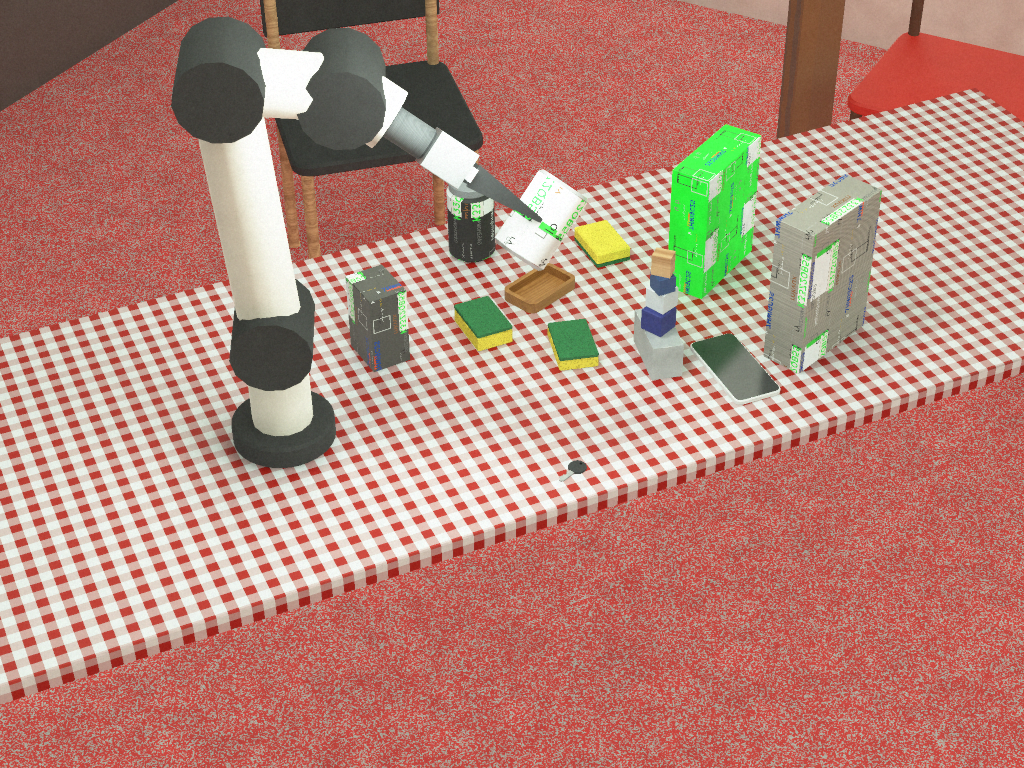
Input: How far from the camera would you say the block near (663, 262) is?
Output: About 2.45 meters.
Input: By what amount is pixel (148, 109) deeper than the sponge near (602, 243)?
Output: By about 2.30 meters.
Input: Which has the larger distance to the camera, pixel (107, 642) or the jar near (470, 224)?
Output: That would be the jar near (470, 224).
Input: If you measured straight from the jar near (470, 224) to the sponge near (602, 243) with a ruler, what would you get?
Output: About 0.21 meters.
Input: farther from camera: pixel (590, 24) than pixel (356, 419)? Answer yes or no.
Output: yes
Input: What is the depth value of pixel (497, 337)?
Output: The depth is 2.58 meters.
